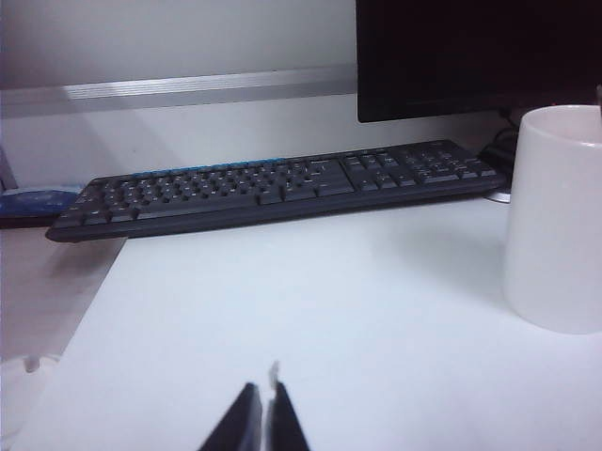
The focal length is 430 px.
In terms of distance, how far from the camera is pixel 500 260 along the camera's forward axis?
0.34m

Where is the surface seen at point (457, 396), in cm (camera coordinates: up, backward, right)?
(-9.3, -23.3, 8.1)

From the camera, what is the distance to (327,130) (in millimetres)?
613

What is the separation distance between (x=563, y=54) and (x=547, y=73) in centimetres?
2.1

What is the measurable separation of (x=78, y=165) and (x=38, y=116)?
8.0 cm

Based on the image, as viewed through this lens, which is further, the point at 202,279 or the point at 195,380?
the point at 202,279

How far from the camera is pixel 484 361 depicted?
253 mm

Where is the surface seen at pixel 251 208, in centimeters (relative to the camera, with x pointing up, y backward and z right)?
(1.8, -40.9, -5.5)

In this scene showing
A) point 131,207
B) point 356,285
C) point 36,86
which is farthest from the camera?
point 36,86

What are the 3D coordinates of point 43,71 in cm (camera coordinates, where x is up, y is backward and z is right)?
(20.8, -57.4, -35.5)

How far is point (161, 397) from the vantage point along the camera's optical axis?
245 mm

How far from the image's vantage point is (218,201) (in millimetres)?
419

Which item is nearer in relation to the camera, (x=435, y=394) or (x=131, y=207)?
(x=435, y=394)

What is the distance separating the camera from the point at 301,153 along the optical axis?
2.056 feet

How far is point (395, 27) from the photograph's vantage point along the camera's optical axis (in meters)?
0.39

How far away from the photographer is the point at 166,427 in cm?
22.8

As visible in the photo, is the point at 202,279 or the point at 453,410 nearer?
the point at 453,410

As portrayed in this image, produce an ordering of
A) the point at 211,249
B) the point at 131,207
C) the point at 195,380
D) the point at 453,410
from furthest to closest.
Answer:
the point at 131,207 > the point at 211,249 > the point at 195,380 > the point at 453,410

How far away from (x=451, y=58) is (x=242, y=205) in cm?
24.5

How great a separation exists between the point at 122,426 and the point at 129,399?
0.02 metres

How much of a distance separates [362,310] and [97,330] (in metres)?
0.18

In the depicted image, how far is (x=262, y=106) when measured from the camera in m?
0.59

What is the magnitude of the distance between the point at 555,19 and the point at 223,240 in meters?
0.37
